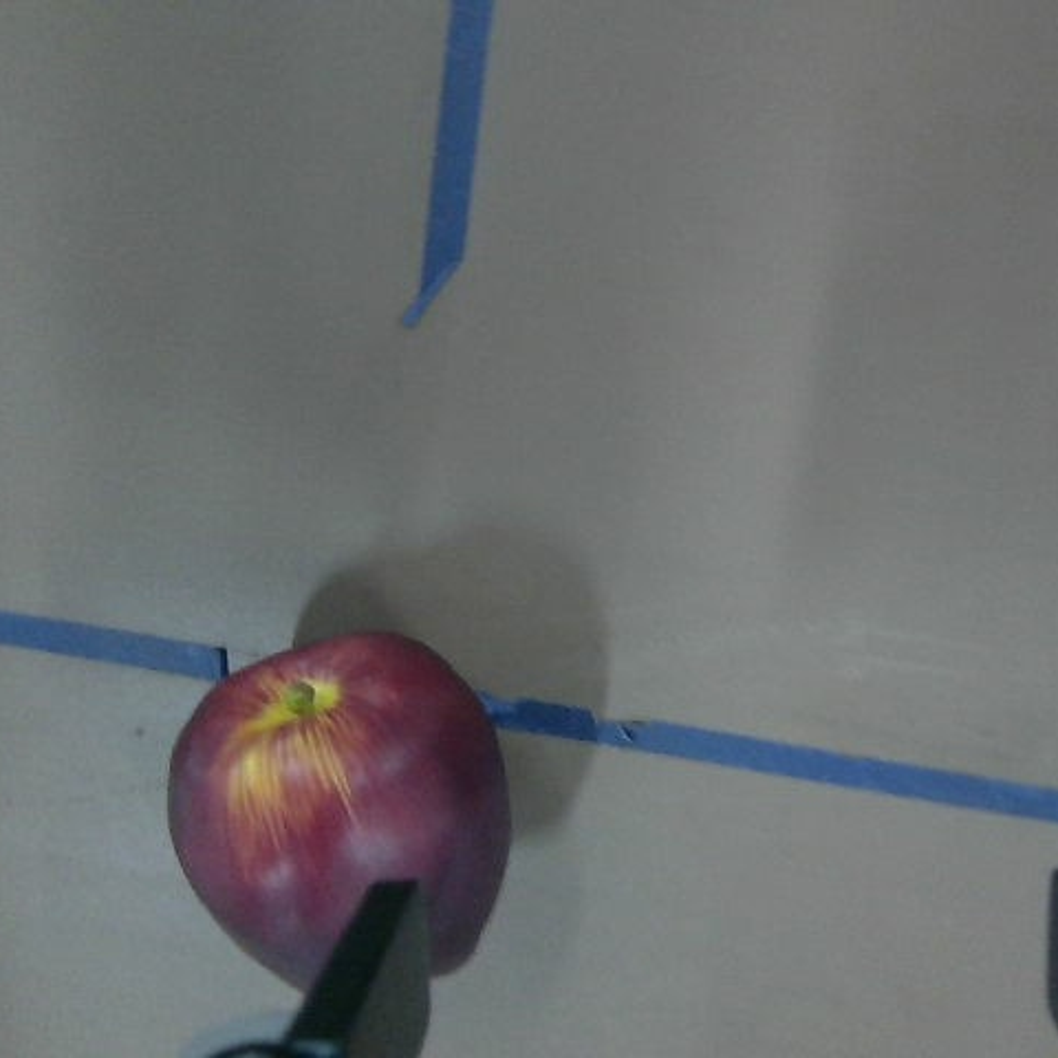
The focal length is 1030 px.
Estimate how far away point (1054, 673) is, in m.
0.272
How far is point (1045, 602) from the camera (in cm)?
26.8
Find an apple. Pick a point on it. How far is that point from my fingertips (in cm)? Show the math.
Where the fingertips would meet: at (730, 898), depth ≈ 16.0 cm
Apple: at (333, 770), depth ≈ 21.9 cm
Ahead = object depth − fingertip depth = 21.9 − 16.0 = 5.9 cm
Right of the fingertips ≈ -8.0 cm
Down from the fingertips ≈ -0.6 cm
Straight-line distance = √(ahead² + right² + down²) = √(5.9² + (-8.0)² + (-0.6)²) = 10.0 cm
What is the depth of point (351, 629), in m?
0.277
